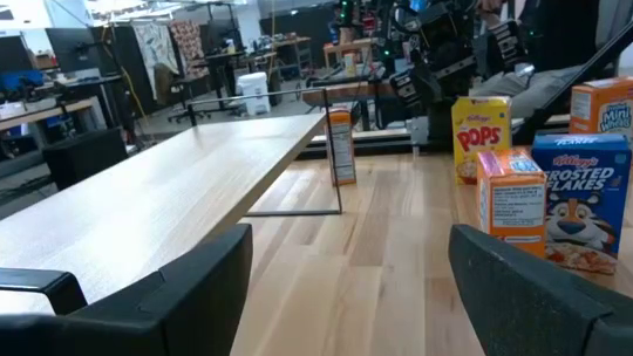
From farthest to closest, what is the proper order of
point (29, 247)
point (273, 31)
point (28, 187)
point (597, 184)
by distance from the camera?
point (273, 31), point (28, 187), point (597, 184), point (29, 247)

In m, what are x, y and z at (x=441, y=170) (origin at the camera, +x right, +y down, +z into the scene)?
(0.211, -0.013, 0.638)

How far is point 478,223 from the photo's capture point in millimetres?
462

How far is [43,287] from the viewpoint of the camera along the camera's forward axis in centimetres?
13.1

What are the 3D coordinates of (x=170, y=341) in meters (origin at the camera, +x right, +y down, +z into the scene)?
(-0.024, 0.027, 0.062)

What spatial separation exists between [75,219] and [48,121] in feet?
13.116

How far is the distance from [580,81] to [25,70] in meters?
4.525

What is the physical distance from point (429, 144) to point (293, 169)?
270mm

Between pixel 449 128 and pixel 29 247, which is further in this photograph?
pixel 449 128

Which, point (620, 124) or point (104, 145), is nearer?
point (620, 124)

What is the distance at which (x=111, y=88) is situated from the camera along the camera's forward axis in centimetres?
375.2

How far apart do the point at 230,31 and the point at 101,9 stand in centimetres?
144.5

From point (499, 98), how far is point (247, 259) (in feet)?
1.661

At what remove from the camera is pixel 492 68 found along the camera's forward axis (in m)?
0.519

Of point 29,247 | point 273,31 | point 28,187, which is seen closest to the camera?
point 29,247

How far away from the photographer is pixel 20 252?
0.235 m

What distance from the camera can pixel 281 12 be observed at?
4.603 metres

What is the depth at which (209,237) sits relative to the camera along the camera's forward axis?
0.224 meters

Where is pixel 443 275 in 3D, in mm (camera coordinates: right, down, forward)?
(129, 99, 382)

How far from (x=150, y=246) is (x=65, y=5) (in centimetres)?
516.7

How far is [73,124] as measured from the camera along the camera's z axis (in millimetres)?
3555

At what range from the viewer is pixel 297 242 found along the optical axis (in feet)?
1.611
